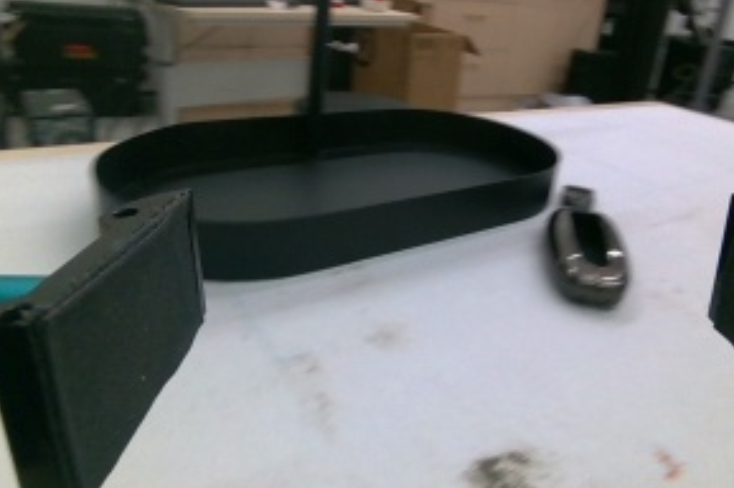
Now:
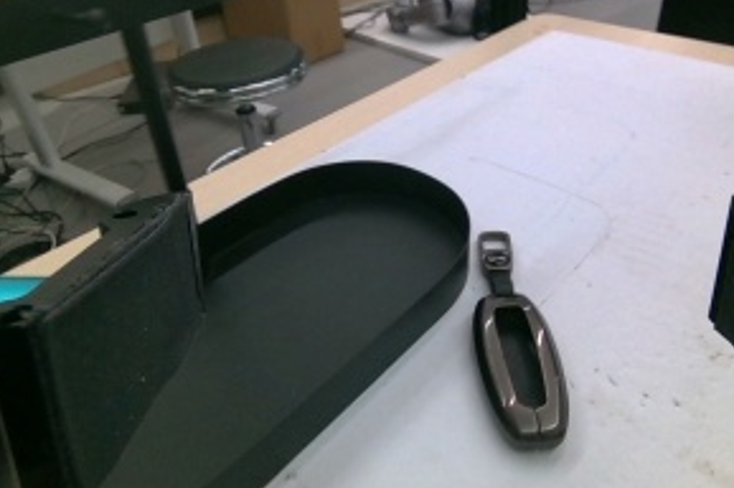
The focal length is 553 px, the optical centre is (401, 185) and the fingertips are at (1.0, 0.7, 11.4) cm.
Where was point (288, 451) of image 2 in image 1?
[356, 251]
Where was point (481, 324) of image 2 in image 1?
[556, 221]
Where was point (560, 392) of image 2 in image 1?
[623, 266]
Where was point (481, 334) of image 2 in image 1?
[554, 226]
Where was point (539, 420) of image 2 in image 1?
[599, 273]
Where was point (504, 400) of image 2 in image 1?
[566, 255]
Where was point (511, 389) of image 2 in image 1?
[576, 252]
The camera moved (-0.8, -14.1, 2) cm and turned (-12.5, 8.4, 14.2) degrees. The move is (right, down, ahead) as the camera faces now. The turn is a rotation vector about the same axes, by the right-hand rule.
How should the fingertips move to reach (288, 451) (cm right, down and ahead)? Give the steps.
Same point in image 1: (356, 251)
Lens distortion: small
With the camera's turn undone = (356, 251) rotated by (12.5, -8.4, -14.2) degrees = (277, 150)
Shift in y = 150 - 451 = -301 px
Pixels from centre = 150 - 185 = -35 px
Depth = (focal length × move down - pixels from centre × move ahead) / shift = (553 × (-14.1) - (-35) × 2) / (-301) = (-7797.3 - (-70)) / (-301) = -7727.3 / (-301) = 25.7 cm
Right of the camera = (x - centre x) × depth / focal length = (288 - 401) × 25.7 / 553 = -5.3 cm
Down from the camera = (y - centre y) × depth / focal length = (451 - 185) × 25.7 / 553 = 12.4 cm
Offset = (right, down, depth) - fingertips = (-5.3, 12.4, 25.7) - (1.0, 0.7, 11.4) = (-6.3, 11.7, 14.3) cm
If I closed now, would that point be between the fingertips? no
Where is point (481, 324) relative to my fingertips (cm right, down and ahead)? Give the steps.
Same point in image 1: (556, 221)
Lens distortion: small
With the camera's turn undone = (556, 221) rotated by (12.5, -8.4, -14.2) degrees = (463, 72)
Shift in y = 72 - 324 = -252 px
Pixels from centre = 72 - 185 = -113 px
Depth = (focal length × move down - pixels from centre × move ahead) / shift = (553 × (-14.1) - (-113) × 2) / (-252) = (-7797.3 - (-226)) / (-252) = -7571.3 / (-252) = 30.0 cm
Right of the camera = (x - centre x) × depth / focal length = (481 - 401) × 30.0 / 553 = 4.3 cm
Down from the camera = (y - centre y) × depth / focal length = (324 - 185) × 30.0 / 553 = 7.5 cm
Offset = (right, down, depth) - fingertips = (4.3, 7.5, 30.0) - (1.0, 0.7, 11.4) = (3.3, 6.8, 18.6) cm
If I closed now, would that point be between the fingertips? no
